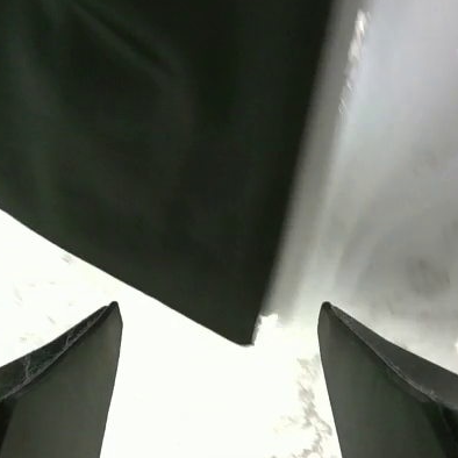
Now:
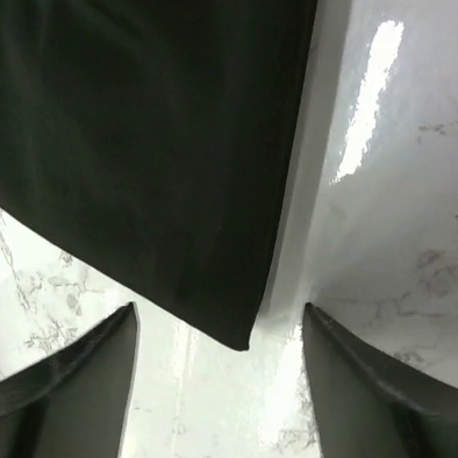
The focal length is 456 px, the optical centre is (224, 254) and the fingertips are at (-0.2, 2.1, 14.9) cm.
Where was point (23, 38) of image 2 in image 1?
[35, 57]
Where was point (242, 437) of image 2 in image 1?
[240, 423]
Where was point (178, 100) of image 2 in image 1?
[193, 121]
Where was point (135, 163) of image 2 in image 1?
[146, 175]
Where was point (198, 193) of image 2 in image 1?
[209, 204]
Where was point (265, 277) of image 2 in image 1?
[267, 280]
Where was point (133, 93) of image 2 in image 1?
[147, 112]
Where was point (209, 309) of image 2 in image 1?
[216, 307]
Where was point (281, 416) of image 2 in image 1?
[279, 403]
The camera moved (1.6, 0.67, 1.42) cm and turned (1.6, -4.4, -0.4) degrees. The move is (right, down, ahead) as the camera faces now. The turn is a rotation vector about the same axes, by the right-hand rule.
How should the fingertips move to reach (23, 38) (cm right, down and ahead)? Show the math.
Same point in image 1: (35, 57)
Lens distortion: small
Corrected for the turn = (35, 57) rotated by (-1.6, 4.4, 0.4) degrees = (78, 76)
Disparity in x = 78 − 23 = 55 px
Pixels from centre = 78 − 224 = -146 px
Depth = (focal length × move right − pixels from centre × move ahead) / disparity = (456 × 1.6 − (-146) × 1.42) / 55 = (729.6 − (-207.32)) / 55 = 936.92 / 55 = 17.0 cm
Right of the camera = (x − centre x) × depth / focal length = (23 − 224) × 17.0 / 456 = -7.5 cm
Down from the camera = (y − centre y) × depth / focal length = (38 − 254) × 17.0 / 456 = -8.1 cm
Offset = (right, down, depth) − fingertips = (-7.5, -8.1, 17.0) − (-0.2, 2.1, 14.9) = (-7.3, -10.2, 2.1) cm
Between the fingers? no
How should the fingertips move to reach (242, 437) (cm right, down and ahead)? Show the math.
Same point in image 1: (240, 423)
Lens distortion: small
Corrected for the turn = (240, 423) rotated by (-1.6, 4.4, 0.4) degrees = (274, 439)
Disparity in x = 274 − 242 = 32 px
Pixels from centre = 274 − 224 = 50 px
Depth = (focal length × move right − pixels from centre × move ahead) / disparity = (456 × 1.6 − 50 × 1.42) / 32 = (729.6 − 71) / 32 = 658.6 / 32 = 20.6 cm
Right of the camera = (x − centre x) × depth / focal length = (242 − 224) × 20.6 / 456 = 0.8 cm
Down from the camera = (y − centre y) × depth / focal length = (437 − 254) × 20.6 / 456 = 8.3 cm
Offset = (right, down, depth) − fingertips = (0.8, 8.3, 20.6) − (-0.2, 2.1, 14.9) = (1.0, 6.2, 5.7) cm
Between the fingers? no
